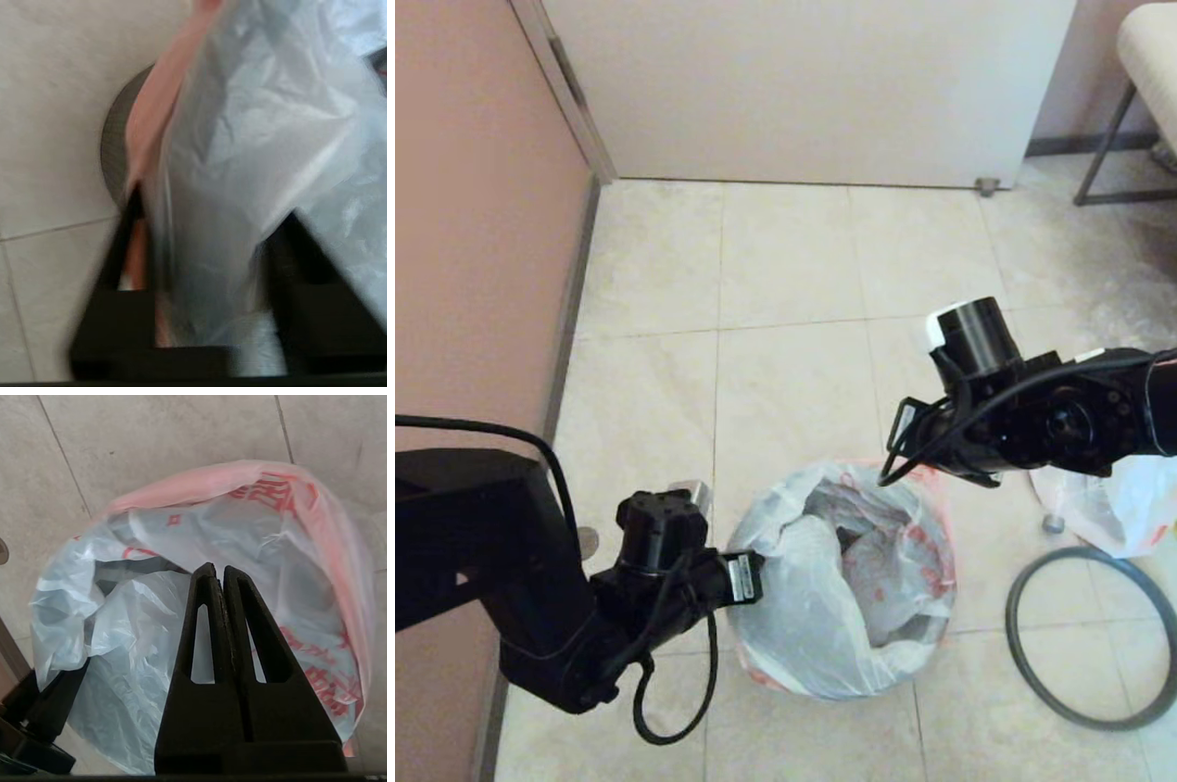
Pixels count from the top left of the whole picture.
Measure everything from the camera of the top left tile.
distance from camera to pixel (x=73, y=234) = 0.350 m.
distance from camera to pixel (x=6, y=47) = 0.294 m.
pixel (x=35, y=36) depth estimate = 0.302 m.
lens-to-pixel (x=70, y=90) distance = 0.323 m.
depth of pixel (x=58, y=85) = 0.318 m.
pixel (x=36, y=354) camera range = 0.359 m.
pixel (x=137, y=67) distance to camera = 0.345 m.
estimated 3D distance, pixel (x=58, y=85) to pixel (x=73, y=234) = 0.146 m.
